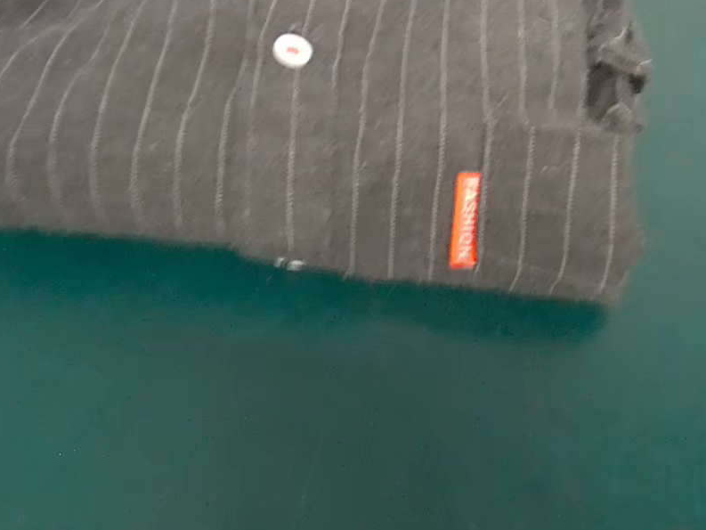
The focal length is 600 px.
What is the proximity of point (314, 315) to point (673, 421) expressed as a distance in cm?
10.5

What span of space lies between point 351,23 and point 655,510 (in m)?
0.15

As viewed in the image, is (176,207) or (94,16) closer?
(176,207)

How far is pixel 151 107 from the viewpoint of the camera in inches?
6.66

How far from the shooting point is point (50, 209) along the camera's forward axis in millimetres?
172

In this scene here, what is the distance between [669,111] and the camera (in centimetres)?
20.9

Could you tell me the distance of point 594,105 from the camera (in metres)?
0.18

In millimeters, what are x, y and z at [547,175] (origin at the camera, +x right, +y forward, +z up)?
(51, 154, 22)

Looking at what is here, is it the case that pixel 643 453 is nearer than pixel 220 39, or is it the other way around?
pixel 643 453

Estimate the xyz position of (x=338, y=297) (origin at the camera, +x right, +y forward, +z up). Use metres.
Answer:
(-0.004, 0.188, -0.009)

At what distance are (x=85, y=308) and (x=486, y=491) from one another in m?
0.13

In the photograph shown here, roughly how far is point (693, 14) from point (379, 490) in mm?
207

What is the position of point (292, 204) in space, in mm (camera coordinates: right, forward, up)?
(-16, 162, 16)

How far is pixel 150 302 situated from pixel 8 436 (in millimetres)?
52

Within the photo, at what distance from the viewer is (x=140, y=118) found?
0.17 meters

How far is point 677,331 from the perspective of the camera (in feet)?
0.57

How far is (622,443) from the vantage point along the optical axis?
0.16m

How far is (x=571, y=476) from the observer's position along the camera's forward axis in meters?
0.16

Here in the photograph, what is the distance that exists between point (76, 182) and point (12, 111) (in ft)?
0.09

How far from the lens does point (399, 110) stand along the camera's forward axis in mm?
165
